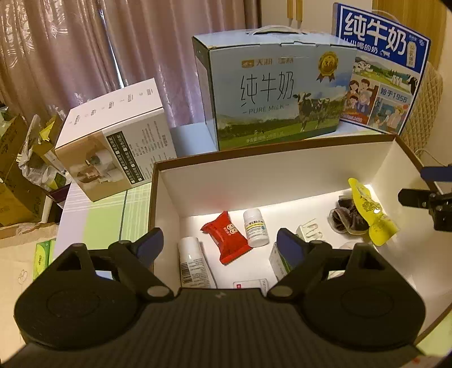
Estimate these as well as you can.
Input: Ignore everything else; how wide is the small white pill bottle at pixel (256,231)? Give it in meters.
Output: ~0.027 m
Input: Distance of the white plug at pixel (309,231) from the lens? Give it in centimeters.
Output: ~23.4 cm
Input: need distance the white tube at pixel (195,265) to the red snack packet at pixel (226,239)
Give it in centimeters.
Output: ~5.2 cm
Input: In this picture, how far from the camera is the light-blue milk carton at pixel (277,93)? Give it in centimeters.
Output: ~30.7 cm
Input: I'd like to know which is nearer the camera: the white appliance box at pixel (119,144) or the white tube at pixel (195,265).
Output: the white tube
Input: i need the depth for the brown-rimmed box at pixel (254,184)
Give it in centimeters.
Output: ~26.9 cm
